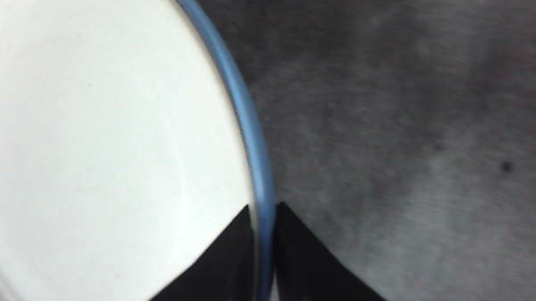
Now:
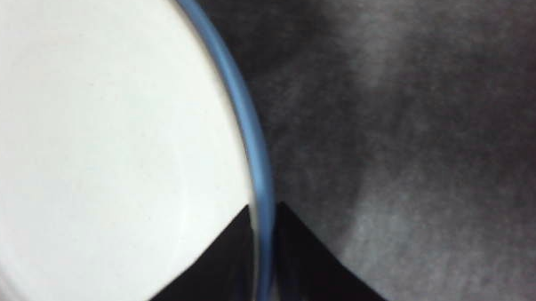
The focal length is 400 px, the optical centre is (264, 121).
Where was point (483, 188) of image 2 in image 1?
[376, 170]
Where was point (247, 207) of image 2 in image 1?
on the gripper
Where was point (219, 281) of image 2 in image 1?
on the gripper
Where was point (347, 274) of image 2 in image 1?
on the gripper
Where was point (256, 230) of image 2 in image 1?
on the gripper
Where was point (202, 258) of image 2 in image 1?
on the gripper
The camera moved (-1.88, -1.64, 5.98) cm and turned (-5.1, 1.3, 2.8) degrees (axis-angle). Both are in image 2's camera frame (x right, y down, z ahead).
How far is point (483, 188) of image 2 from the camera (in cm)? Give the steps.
In image 1: (376, 170)
Lens distortion: small
With the camera's turn undone = (376, 170) rotated by (5.1, -1.3, -2.8) degrees = (367, 129)
Shift in x = 367 - 483 = -116 px
Pixels from centre = 367 - 264 = 103 px
Depth = (focal length * move right - pixels from centre * move ahead) / shift = (400 * (-1.88) - 103 * 5.98) / (-116) = (-752 - 615.94) / (-116) = -1367.94 / (-116) = 11.8 cm
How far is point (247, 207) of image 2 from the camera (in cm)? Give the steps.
In image 1: it moves with the camera, so can't triangulate
Estimated depth ≈ 11.6 cm
